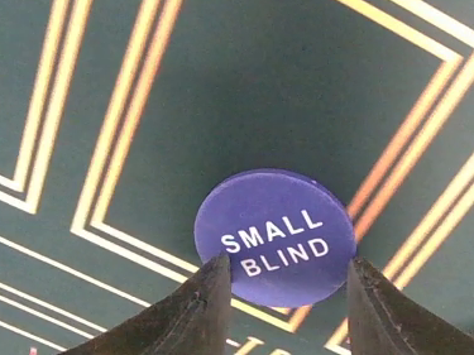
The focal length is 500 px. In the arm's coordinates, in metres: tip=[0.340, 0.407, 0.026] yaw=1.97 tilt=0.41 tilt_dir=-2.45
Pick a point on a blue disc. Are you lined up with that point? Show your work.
Blue disc: pixel (285, 230)
Where the gripper would land: (287, 266)
Gap right in the picture ≈ 0.000 m
Gap up in the picture ≈ 0.013 m
Picture right, in the arm's axes = (cos(yaw), sin(yaw)) = (cos(1.97), sin(1.97)) = (-0.389, 0.921)
Picture up, in the arm's axes = (-sin(yaw), cos(yaw)) = (-0.921, -0.389)
Move = gap right × picture right + gap up × picture up = 0.000 × (-0.389, 0.921) + 0.013 × (-0.921, -0.389) = (-0.012, -0.005) m
Goal = tip + move = (0.340, 0.407) + (-0.012, -0.005) = (0.328, 0.402) m
Distance to move = √((-0.012)² + (-0.005)²) = 0.013 m
Lined up (within 0.02 m)? 0.013 < 0.02, so yes
